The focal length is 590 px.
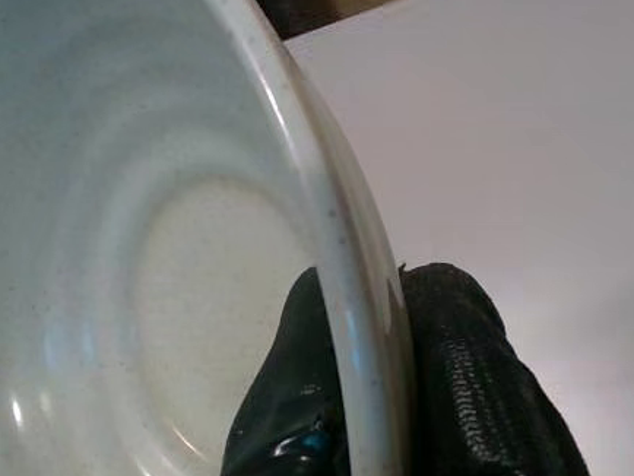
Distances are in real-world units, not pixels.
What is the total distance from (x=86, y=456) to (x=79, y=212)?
65 mm

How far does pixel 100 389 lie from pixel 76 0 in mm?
96

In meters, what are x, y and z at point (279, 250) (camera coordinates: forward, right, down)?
(0.115, -0.007, 0.002)

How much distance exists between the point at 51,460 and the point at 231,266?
80 mm

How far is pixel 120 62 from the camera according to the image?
11.9 cm

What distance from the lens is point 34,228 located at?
0.15 m

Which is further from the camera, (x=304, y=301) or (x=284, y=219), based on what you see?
(x=284, y=219)

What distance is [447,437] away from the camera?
0.197 ft

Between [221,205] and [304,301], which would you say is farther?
[221,205]

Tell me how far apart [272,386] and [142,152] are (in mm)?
82

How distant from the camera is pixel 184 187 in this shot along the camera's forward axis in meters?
0.13

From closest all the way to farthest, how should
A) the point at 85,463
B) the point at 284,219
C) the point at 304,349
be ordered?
the point at 304,349
the point at 284,219
the point at 85,463

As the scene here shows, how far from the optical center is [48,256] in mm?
150

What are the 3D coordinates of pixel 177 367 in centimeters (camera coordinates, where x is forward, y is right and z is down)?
(14.7, -3.4, 3.2)

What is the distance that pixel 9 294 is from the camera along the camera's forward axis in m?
0.15

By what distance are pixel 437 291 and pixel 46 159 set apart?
104mm

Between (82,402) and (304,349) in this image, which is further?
(82,402)

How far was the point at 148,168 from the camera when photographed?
13.4 cm

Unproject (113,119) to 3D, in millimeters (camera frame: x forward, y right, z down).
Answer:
(130, -44, -26)

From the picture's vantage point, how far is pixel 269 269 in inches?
4.70

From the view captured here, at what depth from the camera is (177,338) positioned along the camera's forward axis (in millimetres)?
145

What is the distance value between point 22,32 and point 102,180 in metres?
0.04

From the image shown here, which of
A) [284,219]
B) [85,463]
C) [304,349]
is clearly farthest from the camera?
[85,463]
